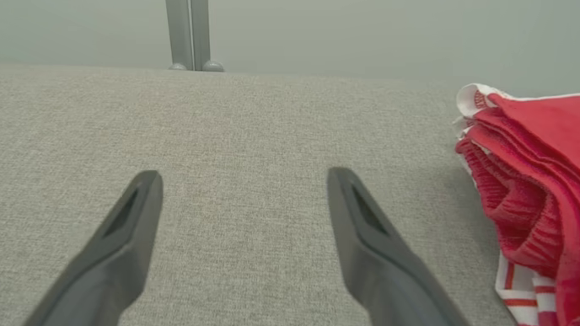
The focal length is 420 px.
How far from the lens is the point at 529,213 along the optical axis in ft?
0.69

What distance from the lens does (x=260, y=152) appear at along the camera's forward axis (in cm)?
30.5

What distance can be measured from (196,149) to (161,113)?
0.07 m

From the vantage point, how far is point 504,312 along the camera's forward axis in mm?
220

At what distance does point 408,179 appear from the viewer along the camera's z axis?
29.6 cm

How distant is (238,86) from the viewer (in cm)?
40.9

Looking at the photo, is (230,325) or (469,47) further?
(469,47)

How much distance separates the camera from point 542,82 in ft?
2.54

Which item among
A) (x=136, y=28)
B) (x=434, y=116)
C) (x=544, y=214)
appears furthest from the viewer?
(x=136, y=28)

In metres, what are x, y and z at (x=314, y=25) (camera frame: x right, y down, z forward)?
(0.040, -0.235, 0.720)

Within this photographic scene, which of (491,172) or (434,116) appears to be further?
(434,116)

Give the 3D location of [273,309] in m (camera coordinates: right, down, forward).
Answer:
(-0.008, 0.072, 0.206)

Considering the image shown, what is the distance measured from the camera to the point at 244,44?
0.74 metres

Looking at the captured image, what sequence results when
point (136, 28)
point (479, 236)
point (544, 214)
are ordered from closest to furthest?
point (544, 214)
point (479, 236)
point (136, 28)

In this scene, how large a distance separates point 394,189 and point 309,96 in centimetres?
14.8

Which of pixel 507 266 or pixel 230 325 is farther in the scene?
pixel 507 266

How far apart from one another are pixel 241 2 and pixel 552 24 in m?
0.50

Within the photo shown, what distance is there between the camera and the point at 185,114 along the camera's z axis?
0.34 m

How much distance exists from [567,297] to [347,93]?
0.26 meters

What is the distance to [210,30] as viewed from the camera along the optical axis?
727 millimetres

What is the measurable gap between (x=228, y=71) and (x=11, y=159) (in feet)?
1.75

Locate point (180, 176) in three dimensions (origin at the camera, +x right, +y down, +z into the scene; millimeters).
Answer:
(-73, 9, 274)

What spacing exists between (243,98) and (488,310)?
249 millimetres
